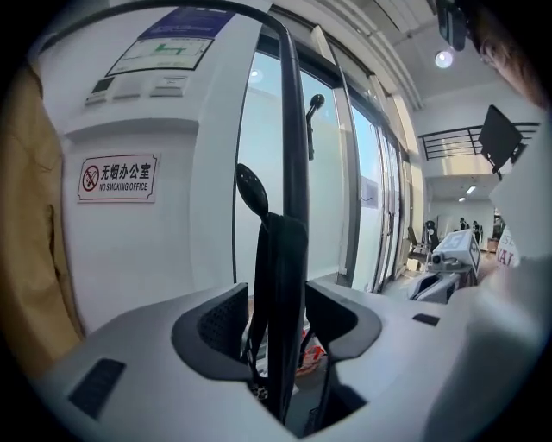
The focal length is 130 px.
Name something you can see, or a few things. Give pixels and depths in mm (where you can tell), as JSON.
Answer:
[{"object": "no-smoking sign", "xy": [117, 179]}, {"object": "pole", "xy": [295, 130], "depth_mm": 106}, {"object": "rounded hook", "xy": [251, 187], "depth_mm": 94}]

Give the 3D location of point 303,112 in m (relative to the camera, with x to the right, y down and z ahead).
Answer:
(0.027, -0.109, 0.108)

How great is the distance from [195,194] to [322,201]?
818 millimetres

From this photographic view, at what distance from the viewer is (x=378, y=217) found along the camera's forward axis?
4.263ft

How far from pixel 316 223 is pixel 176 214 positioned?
2.618 feet

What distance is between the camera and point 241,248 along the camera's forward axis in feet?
2.133

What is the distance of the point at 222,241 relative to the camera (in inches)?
10.90

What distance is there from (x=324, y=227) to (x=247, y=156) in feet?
2.275

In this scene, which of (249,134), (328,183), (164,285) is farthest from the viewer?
(328,183)

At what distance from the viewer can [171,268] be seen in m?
0.251

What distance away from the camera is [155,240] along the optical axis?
0.236 m

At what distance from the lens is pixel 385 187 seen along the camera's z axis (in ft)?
4.324

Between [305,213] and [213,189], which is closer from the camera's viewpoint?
[305,213]

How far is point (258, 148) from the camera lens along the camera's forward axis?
0.661 meters

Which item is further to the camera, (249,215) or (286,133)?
(249,215)

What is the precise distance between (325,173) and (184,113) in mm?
907

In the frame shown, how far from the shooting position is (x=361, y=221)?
1108 mm

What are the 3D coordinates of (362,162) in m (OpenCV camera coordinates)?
(0.854, -0.575, 1.089)
